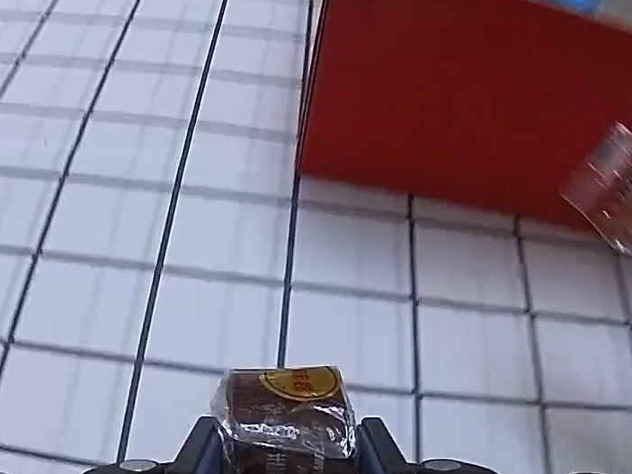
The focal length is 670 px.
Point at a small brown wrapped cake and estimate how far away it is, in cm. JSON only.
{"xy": [286, 434], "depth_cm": 14.4}
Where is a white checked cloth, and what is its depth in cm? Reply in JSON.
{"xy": [81, 142], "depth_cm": 28.0}
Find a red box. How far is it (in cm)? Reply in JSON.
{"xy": [548, 115], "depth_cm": 22.8}
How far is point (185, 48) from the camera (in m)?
0.325
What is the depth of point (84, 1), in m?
0.342
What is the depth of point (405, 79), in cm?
22.8
